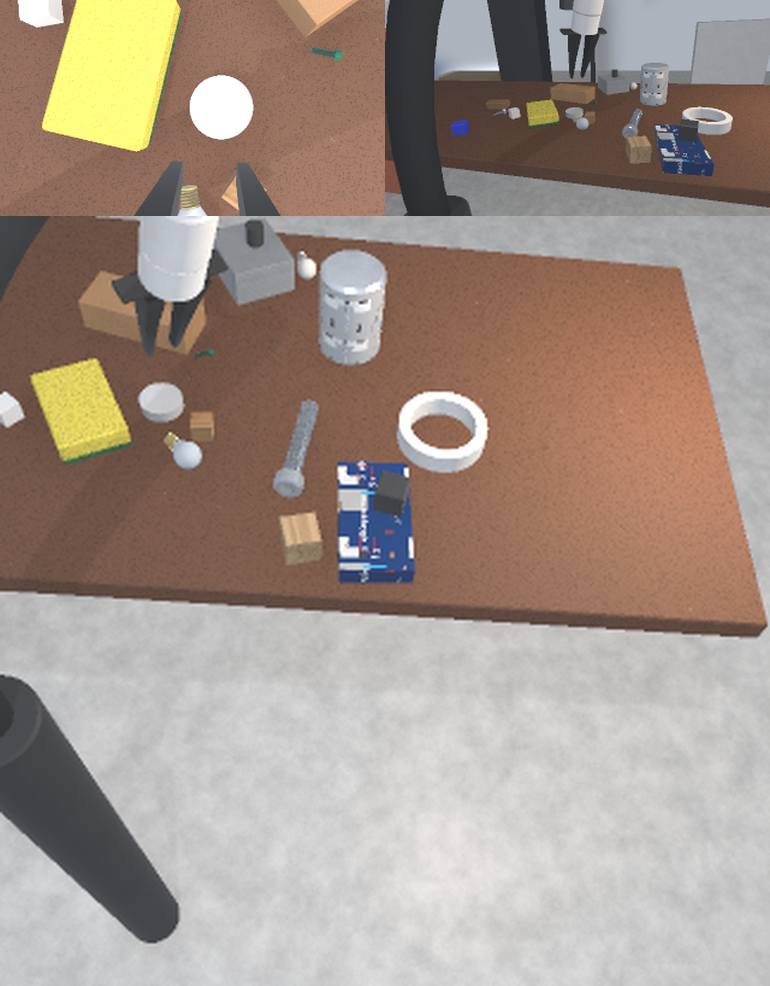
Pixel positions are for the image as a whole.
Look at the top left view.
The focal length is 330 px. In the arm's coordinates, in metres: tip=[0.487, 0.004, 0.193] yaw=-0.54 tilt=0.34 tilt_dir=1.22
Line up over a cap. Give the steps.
Cap: pixel (221, 107)
Where the gripper would land: (219, 147)
Offset right in the picture ≈ 0.001 m
Offset up in the picture ≈ 0.031 m
Picture right, in the arm's axes = (cos(yaw), sin(yaw)) = (cos(-0.54), sin(-0.54)) = (0.858, -0.514)
Picture up, in the arm's axes = (-sin(yaw), cos(yaw)) = (0.514, 0.858)
Move = offset right × picture right + offset up × picture up = 0.001 × (0.858, -0.514) + 0.031 × (0.514, 0.858) = (0.017, 0.026) m
New position = tip + move = (0.487, 0.004) + (0.017, 0.026) = (0.504, 0.030) m
Length of the move = √(0.017² + 0.026²) = 0.031 m
Lined up before moving (within 0.02 m)? 0.031 ≥ 0.02, so no
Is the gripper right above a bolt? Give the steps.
Bolt: pixel (328, 53)
Where the gripper would land: (219, 147)
Offset right in the picture ≈ 0.082 m
Offset up in the picture ≈ 0.075 m
Picture right, in the arm's axes = (cos(yaw), sin(yaw)) = (cos(-0.54), sin(-0.54)) = (0.858, -0.514)
Picture up, in the arm's axes = (-sin(yaw), cos(yaw)) = (0.514, 0.858)
Move = offset right × picture right + offset up × picture up = 0.082 × (0.858, -0.514) + 0.075 × (0.514, 0.858) = (0.109, 0.022) m
New position = tip + move = (0.487, 0.004) + (0.109, 0.022) = (0.596, 0.026) m
Length of the move = √(0.109² + 0.022²) = 0.111 m
Lined up (within 0.02 m)? 0.111 ≥ 0.02, so no
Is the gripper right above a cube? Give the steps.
Cube: pixel (40, 7)
Where the gripper would land: (219, 147)
Offset right in the picture ≈ -0.140 m
Offset up in the picture ≈ 0.104 m
Picture right, in the arm's axes = (cos(yaw), sin(yaw)) = (cos(-0.54), sin(-0.54)) = (0.858, -0.514)
Picture up, in the arm's axes = (-sin(yaw), cos(yaw)) = (0.514, 0.858)
Move = offset right × picture right + offset up × picture up = -0.140 × (0.858, -0.514) + 0.104 × (0.514, 0.858) = (-0.067, 0.161) m
New position = tip + move = (0.487, 0.004) + (-0.067, 0.161) = (0.420, 0.165) m
Length of the move = √((-0.067)² + 0.161²) = 0.174 m
Lined up (within 0.02 m)? 0.174 ≥ 0.02, so no
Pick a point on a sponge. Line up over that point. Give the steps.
Sponge: pixel (114, 66)
Where the gripper would land: (219, 147)
Offset right in the picture ≈ -0.077 m
Offset up in the picture ≈ 0.058 m
Picture right, in the arm's axes = (cos(yaw), sin(yaw)) = (cos(-0.54), sin(-0.54)) = (0.858, -0.514)
Picture up, in the arm's axes = (-sin(yaw), cos(yaw)) = (0.514, 0.858)
Move = offset right × picture right + offset up × picture up = -0.077 × (0.858, -0.514) + 0.058 × (0.514, 0.858) = (-0.036, 0.089) m
New position = tip + move = (0.487, 0.004) + (-0.036, 0.089) = (0.451, 0.093) m
Length of the move = √((-0.036)² + 0.089²) = 0.096 m
Lined up before moving (within 0.02 m)? 0.096 ≥ 0.02, so no
